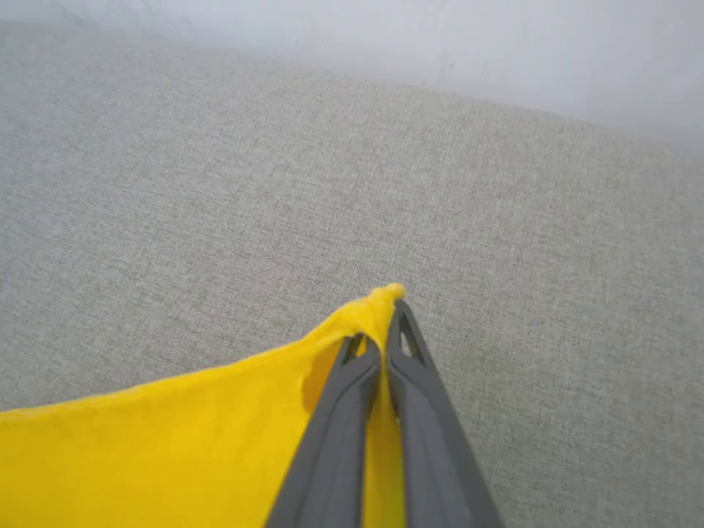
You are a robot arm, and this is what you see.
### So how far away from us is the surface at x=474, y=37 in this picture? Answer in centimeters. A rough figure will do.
It's about 32cm away.

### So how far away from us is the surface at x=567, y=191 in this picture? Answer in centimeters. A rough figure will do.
It's about 20cm away.

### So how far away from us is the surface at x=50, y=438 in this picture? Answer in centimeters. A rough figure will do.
It's about 15cm away.

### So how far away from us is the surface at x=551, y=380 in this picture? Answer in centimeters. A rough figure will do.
It's about 15cm away.

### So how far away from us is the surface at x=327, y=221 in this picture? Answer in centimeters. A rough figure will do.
It's about 20cm away.

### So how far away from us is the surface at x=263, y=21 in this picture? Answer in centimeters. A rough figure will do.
It's about 40cm away.

